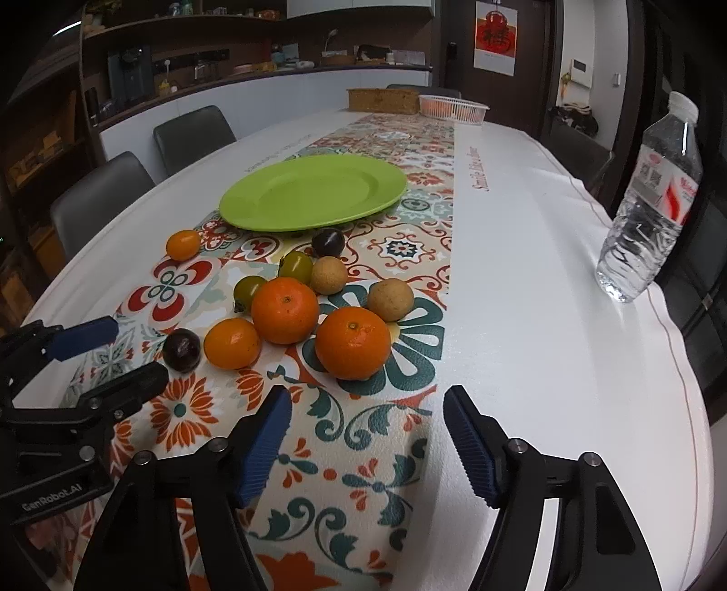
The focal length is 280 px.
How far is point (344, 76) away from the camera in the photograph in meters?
1.442

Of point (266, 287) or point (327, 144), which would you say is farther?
point (327, 144)

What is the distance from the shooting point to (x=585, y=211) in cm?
34.0

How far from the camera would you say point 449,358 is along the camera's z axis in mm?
166

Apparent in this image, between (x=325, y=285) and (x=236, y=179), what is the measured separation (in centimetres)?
33.9

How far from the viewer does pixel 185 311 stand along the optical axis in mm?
193

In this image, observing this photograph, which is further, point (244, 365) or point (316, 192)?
point (316, 192)

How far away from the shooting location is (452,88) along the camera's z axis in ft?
5.420

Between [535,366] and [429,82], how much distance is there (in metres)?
2.039

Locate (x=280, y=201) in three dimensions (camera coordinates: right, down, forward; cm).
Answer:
(-10.3, -13.1, 30.1)

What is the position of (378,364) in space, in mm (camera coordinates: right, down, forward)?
(5, 27, 143)

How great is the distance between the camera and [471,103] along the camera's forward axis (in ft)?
2.712

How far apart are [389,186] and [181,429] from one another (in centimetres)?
30.2

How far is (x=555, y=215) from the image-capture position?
311 millimetres

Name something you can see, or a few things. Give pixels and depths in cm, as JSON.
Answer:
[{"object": "patterned runner", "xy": [400, 137], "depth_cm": 53.8}]

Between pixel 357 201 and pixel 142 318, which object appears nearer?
pixel 142 318

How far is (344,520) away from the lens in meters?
0.104

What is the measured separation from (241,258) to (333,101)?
2.021 meters
